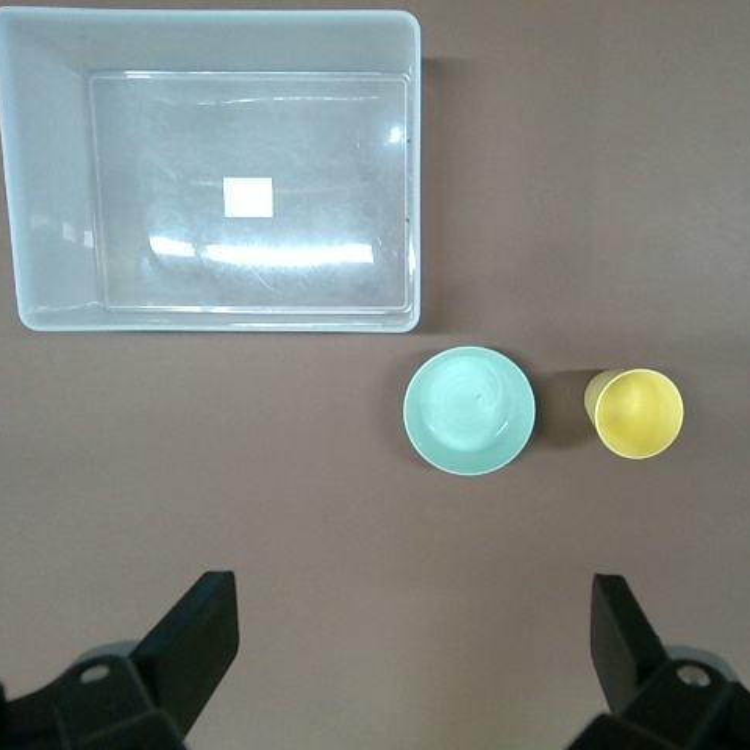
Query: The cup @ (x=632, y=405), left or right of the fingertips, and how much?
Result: Right: 18.0cm.
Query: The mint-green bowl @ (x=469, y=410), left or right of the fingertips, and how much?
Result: Right: 2.7cm.
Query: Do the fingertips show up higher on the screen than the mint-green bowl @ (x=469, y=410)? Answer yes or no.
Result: No.
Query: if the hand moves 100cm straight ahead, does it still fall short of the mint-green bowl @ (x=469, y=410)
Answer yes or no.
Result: No.
